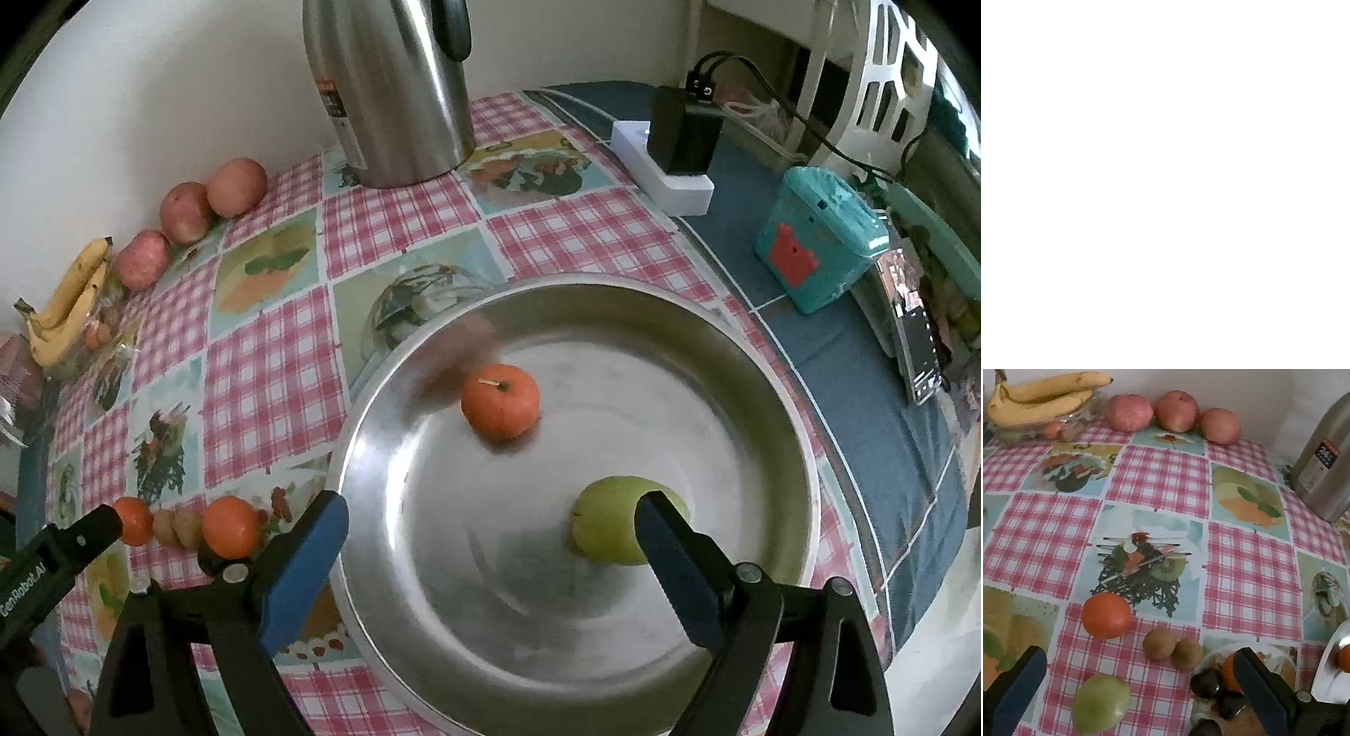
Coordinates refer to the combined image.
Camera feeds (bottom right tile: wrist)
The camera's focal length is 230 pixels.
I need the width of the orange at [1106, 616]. Roughly 3.8 cm
